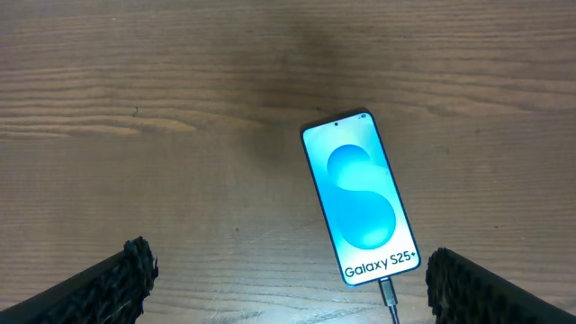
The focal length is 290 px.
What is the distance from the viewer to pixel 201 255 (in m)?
0.289

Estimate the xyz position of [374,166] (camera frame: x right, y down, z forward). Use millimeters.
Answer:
(82, 4, 284)

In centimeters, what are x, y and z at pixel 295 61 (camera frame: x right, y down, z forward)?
(0.6, -10.9, 31.7)

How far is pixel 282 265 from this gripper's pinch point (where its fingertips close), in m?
0.201

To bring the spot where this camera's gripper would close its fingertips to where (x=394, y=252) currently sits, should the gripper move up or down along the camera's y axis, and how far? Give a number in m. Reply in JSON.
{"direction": "down", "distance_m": 0.050}

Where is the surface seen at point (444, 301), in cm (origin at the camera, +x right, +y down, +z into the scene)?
(4.7, 4.3, 8.8)

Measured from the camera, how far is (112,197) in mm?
302

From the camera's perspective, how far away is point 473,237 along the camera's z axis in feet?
0.921

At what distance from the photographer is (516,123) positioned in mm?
296

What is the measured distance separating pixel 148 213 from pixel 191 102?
12.4cm

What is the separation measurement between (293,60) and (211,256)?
0.221m

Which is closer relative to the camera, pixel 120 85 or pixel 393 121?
pixel 393 121

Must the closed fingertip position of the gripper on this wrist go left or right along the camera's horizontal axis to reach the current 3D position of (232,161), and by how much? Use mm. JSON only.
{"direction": "left", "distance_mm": 59}

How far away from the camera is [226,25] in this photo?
32.8cm

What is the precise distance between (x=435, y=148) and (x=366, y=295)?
0.161 metres

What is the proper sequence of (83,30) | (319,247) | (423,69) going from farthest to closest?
(83,30)
(423,69)
(319,247)

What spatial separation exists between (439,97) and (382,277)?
19.1 centimetres

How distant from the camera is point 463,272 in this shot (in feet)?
0.262

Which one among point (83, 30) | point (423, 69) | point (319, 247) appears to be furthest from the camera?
point (83, 30)

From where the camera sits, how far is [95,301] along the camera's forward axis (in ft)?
0.238

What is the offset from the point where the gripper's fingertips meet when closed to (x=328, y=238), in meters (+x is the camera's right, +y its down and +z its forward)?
(0.039, 0.040, 0.191)

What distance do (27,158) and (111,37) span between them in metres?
0.161

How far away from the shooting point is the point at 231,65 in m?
0.319

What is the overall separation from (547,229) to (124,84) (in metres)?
0.459

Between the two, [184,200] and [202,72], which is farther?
[202,72]

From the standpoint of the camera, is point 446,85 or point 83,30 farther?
point 83,30

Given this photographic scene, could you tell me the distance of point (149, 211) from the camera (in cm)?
29.8
